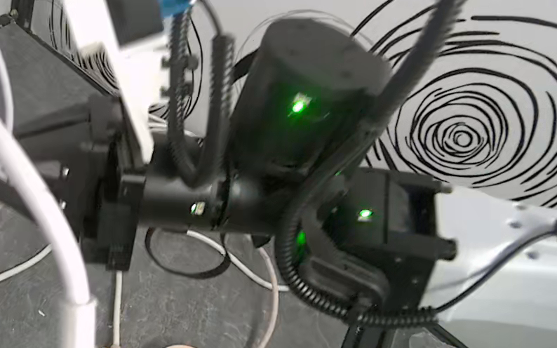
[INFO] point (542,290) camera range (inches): 11.4
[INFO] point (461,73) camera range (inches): 24.6
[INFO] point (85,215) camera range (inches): 9.9
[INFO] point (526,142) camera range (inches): 25.2
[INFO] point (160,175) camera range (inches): 10.3
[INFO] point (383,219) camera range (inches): 11.6
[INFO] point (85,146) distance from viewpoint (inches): 9.3
